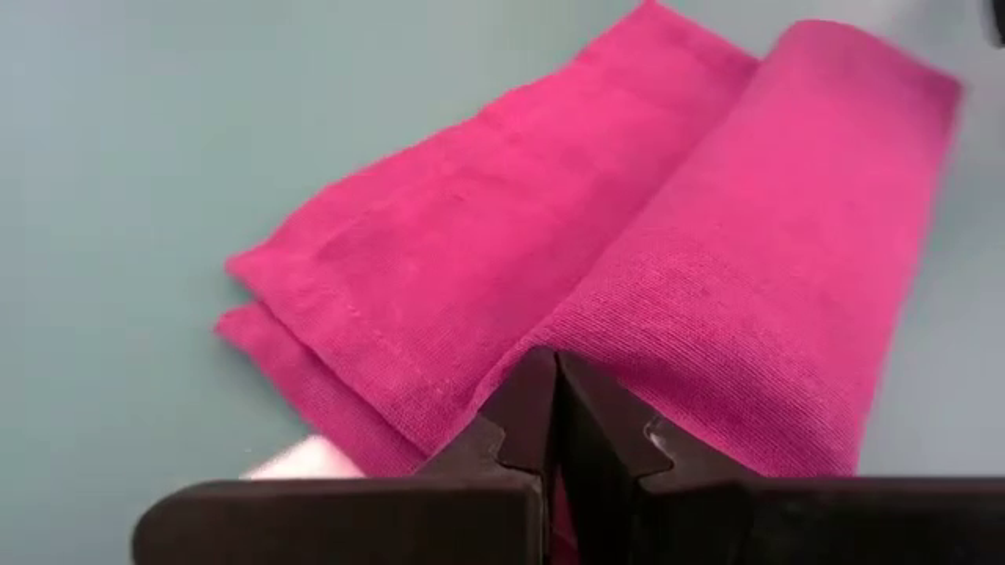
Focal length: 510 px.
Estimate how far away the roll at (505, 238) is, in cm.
14.3
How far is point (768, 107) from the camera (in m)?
0.16
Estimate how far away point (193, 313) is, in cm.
12.7
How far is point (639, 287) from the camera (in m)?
0.11
